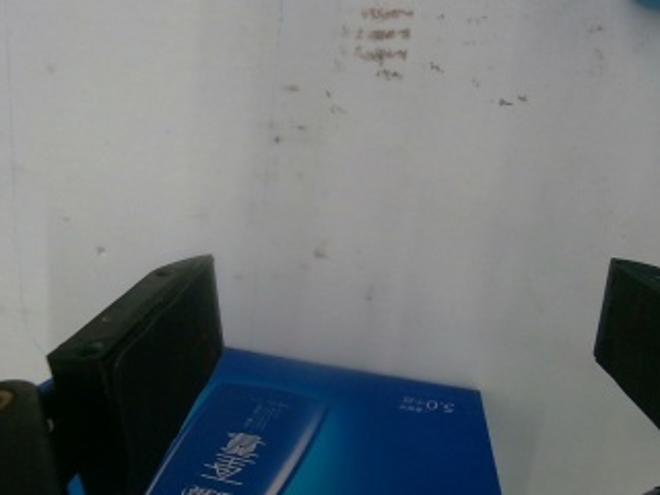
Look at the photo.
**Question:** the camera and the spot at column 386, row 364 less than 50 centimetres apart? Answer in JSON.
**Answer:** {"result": true}

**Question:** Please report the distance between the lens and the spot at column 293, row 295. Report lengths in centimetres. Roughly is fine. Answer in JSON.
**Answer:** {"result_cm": 30}

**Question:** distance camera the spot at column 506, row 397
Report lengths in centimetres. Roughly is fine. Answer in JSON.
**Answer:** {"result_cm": 29}

